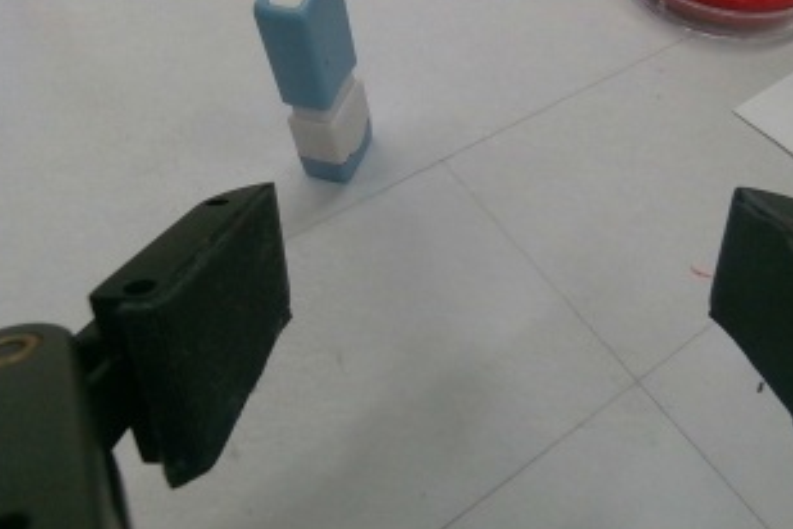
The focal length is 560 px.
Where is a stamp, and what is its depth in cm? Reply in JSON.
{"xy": [316, 70], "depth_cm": 14.1}
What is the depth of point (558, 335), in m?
0.15
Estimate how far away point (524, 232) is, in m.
0.17
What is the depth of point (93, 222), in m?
0.17
